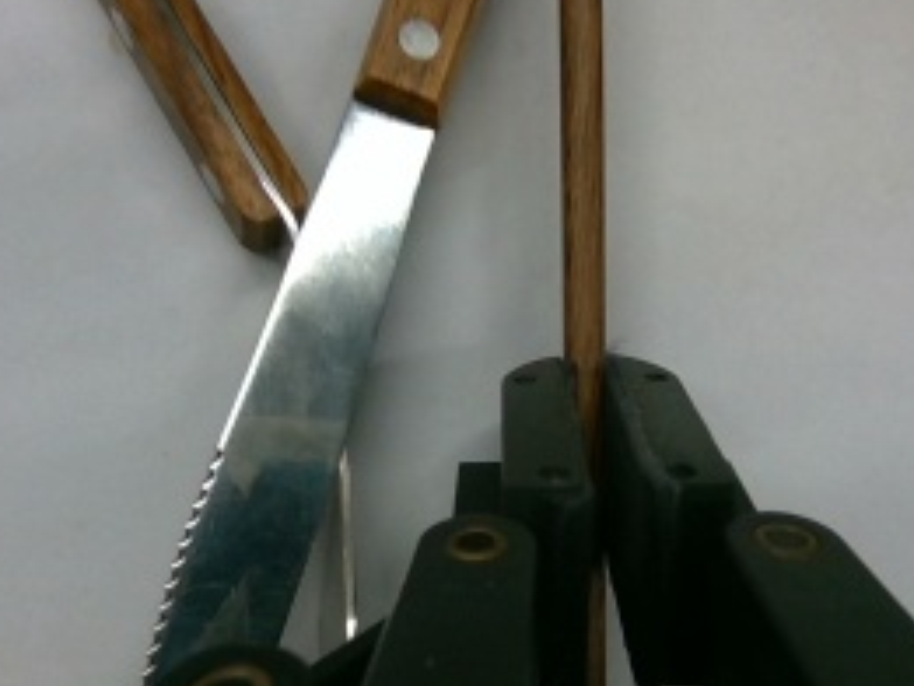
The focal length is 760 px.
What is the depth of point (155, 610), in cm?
10.6
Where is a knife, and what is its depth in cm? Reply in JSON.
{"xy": [260, 502], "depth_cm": 10.0}
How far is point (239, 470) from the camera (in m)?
0.100
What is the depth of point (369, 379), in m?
0.115
